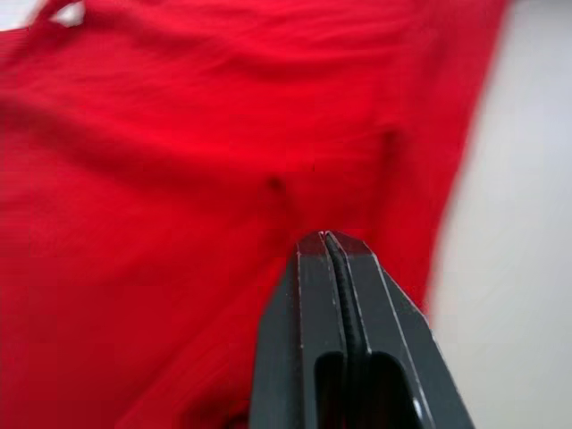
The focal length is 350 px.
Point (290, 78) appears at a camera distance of 20.4 cm.
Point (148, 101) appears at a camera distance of 21.2 cm.
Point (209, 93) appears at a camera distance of 20.6 cm.
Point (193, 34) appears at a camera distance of 24.7 cm.
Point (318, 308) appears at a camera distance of 6.2 cm.
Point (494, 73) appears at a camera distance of 17.3 cm.
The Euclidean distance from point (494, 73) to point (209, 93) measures 15.2 cm.
